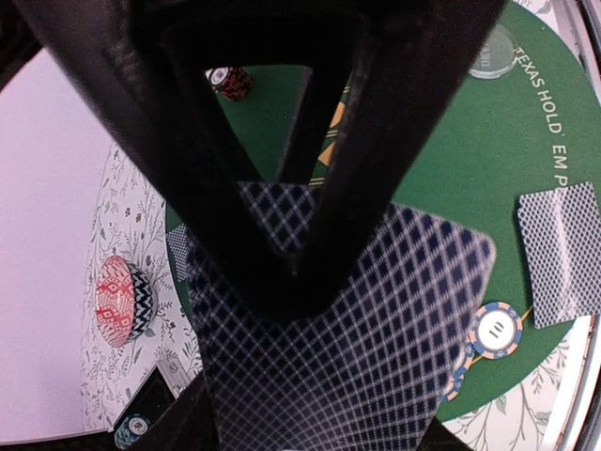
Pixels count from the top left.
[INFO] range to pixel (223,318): 6 centimeters.
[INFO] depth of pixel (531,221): 18 centimeters.
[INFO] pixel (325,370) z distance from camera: 6 centimeters.
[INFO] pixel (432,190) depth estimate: 23 centimeters.
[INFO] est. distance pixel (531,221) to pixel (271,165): 24 centimeters.
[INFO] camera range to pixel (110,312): 38 centimeters.
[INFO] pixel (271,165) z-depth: 32 centimeters.
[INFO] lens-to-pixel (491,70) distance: 21 centimeters.
